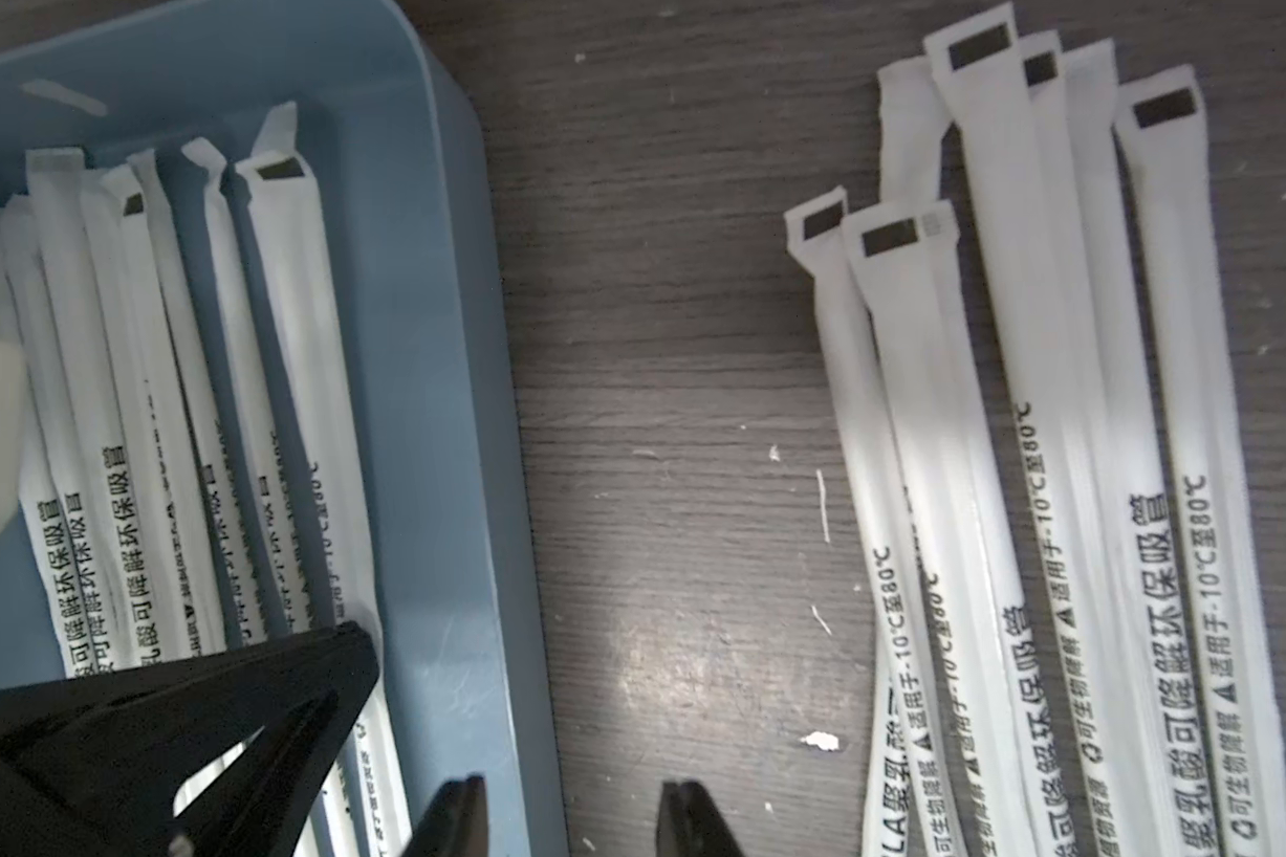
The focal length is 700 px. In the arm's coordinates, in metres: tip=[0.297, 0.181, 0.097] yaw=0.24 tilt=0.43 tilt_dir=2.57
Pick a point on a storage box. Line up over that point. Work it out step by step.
Storage box: pixel (303, 34)
Spot straight below the gripper: (700, 575)
Gap right in the image: about -0.085 m
Gap up in the image: about 0.116 m
Image right, in the arm's axes = (cos(yaw), sin(yaw)) = (cos(0.24), sin(0.24)) = (0.971, 0.238)
Image up, in the arm's axes = (-sin(yaw), cos(yaw)) = (-0.238, 0.971)
Move = gap right * image right + gap up * image up = -0.085 * (0.971, 0.238) + 0.116 * (-0.238, 0.971) = (-0.110, 0.092) m
New position = tip + move = (0.297, 0.181) + (-0.110, 0.092) = (0.187, 0.273) m
Length of the move = sqrt((-0.110)^2 + 0.092^2) = 0.143 m
Lined up to begin with (within 0.02 m)? 0.143 >= 0.02, so no
